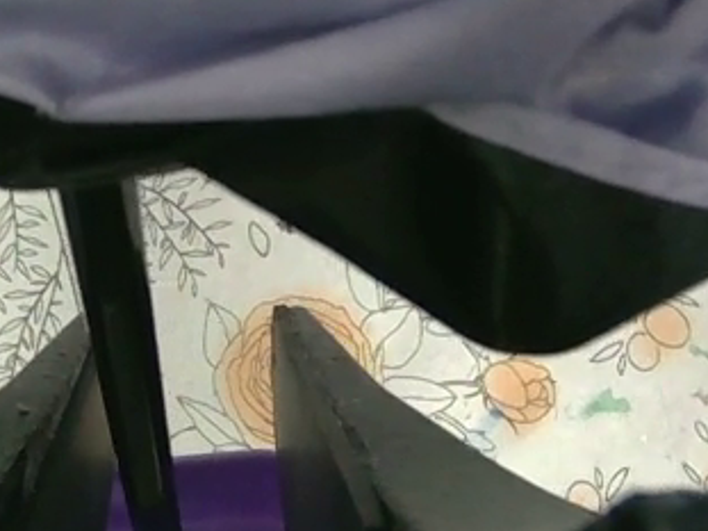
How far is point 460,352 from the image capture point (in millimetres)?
263

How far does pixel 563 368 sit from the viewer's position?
0.27 m

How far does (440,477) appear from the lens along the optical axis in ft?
0.28

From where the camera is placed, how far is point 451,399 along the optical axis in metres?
0.26

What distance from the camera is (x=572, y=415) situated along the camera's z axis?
267 mm

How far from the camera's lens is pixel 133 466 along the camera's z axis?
0.11 m

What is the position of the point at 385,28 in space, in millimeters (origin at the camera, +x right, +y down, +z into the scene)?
(1, -9, 37)

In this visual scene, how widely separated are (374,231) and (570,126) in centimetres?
1.2

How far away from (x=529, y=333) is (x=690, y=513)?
1.7 cm

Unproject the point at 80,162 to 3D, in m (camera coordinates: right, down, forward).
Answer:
(-0.014, -0.005, 0.049)

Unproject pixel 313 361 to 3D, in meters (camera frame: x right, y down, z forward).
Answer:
(-0.005, 0.011, 0.119)

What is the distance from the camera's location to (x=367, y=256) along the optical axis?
0.05 m

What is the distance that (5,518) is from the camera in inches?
2.90

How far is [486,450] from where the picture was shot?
0.26 m
